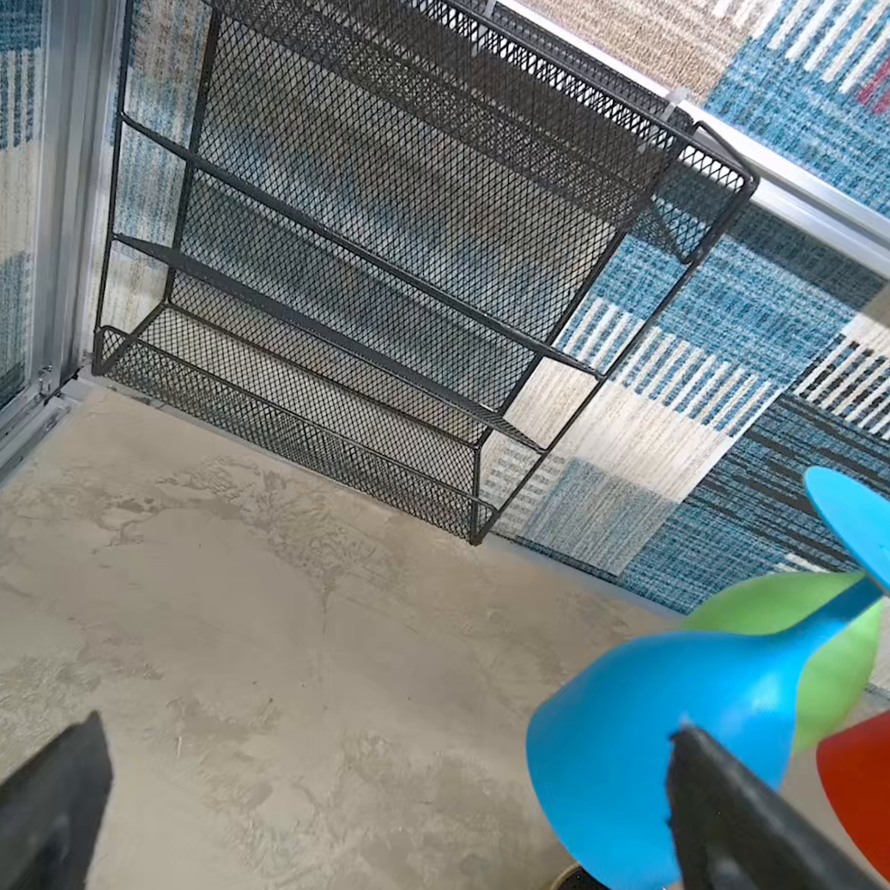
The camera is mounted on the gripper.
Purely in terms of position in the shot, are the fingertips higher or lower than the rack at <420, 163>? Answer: Lower
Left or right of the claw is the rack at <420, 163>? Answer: Right
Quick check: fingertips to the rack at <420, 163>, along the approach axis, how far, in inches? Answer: 17.0 inches
